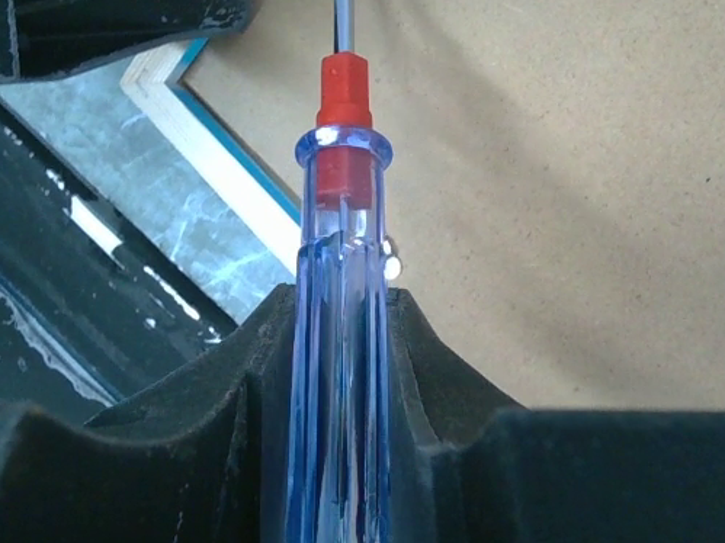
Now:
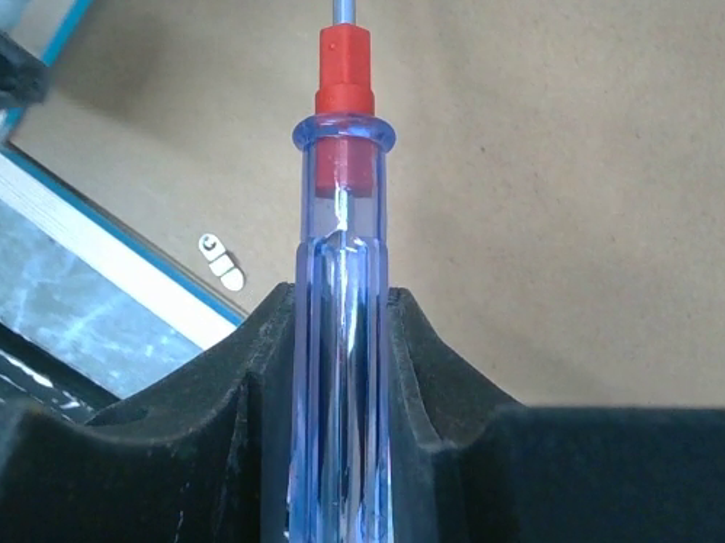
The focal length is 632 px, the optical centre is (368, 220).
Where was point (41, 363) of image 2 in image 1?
[192, 296]
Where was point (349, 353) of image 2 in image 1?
moved
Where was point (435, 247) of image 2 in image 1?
[622, 270]
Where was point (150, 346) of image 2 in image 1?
hidden
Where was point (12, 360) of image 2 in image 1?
[166, 287]
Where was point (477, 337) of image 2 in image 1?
[648, 377]
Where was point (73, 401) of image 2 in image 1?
[216, 337]
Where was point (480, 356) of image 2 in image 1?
[646, 397]
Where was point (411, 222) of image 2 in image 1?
[600, 237]
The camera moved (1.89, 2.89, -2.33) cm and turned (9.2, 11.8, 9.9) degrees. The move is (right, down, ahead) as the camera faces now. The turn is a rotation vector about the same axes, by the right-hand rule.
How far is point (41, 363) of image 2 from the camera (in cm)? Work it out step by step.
In image 1: (192, 296)
Lens distortion: small
Corrected for the turn = (192, 296) rotated by (-9.2, -11.8, -9.9) degrees = (59, 458)
Parallax in y = 458 − 363 = 95 px
Pixels from centre = 458 − 220 = 238 px
Depth = (focal length × move down − pixels from centre × move ahead) ÷ parallax = (632 × 2.89 − 238 × (-2.33)) ÷ 95 = (1826.48 − (-554.54)) ÷ 95 = 2381.02 ÷ 95 = 25.1 cm
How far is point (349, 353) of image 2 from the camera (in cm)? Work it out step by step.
In image 1: it moved, so can't triangulate
Estimated depth ≈ 12.7 cm
